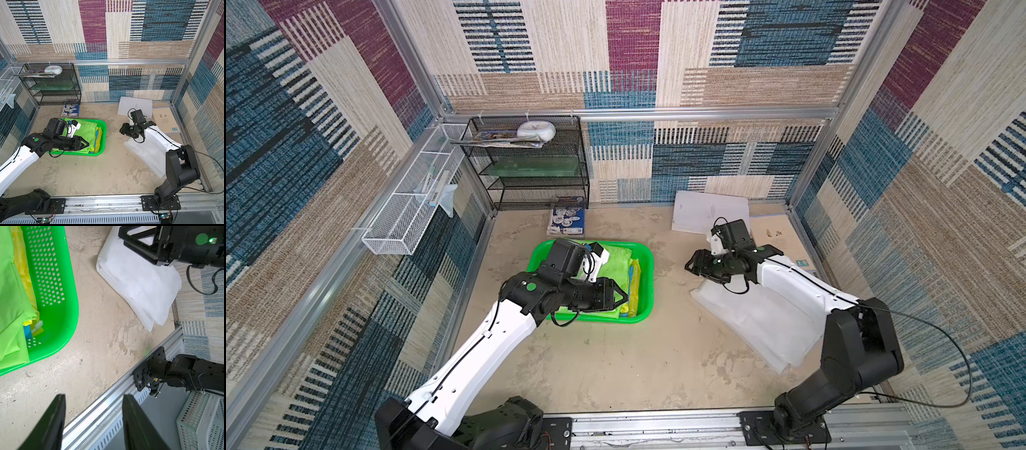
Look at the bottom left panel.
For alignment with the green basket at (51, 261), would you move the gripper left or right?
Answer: Hmm, left.
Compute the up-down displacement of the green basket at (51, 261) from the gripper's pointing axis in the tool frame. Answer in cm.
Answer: Should be 6.1 centimetres up.
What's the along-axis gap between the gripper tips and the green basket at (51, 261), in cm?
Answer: The green basket at (51, 261) is 19.0 centimetres ahead.
